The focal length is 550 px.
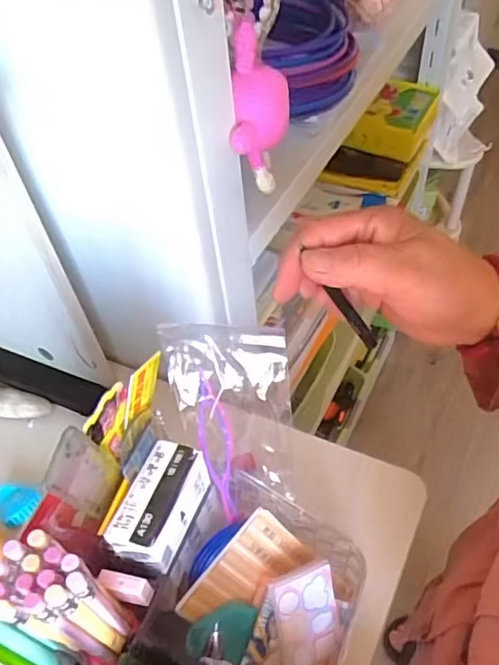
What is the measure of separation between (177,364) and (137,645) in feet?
0.47

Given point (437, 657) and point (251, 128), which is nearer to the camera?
point (437, 657)

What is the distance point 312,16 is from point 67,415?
503mm

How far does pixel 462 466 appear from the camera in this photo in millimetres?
1223

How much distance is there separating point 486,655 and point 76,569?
196 mm

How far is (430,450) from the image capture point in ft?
4.13

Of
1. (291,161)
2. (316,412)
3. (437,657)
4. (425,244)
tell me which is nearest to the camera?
(425,244)

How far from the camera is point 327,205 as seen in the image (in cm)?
93.5

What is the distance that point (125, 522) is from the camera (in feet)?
0.87

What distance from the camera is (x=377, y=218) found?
0.943 feet

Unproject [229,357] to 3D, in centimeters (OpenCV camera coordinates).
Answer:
(-0.8, 1.6, 27.8)

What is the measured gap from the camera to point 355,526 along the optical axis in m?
0.41

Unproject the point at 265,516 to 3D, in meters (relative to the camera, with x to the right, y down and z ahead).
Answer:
(0.011, 0.115, 0.323)

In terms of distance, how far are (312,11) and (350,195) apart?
32.6cm

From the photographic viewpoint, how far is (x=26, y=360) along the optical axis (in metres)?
0.53

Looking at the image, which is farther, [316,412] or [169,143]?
[316,412]

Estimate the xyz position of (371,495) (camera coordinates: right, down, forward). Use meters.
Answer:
(0.100, 0.135, 0.421)

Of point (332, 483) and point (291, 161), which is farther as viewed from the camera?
point (291, 161)

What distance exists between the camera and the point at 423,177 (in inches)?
50.67

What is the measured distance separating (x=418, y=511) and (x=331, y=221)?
0.24 meters

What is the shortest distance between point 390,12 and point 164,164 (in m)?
0.51

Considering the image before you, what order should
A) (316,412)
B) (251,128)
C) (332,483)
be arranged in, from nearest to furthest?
(251,128) → (332,483) → (316,412)

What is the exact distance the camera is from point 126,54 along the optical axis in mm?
315
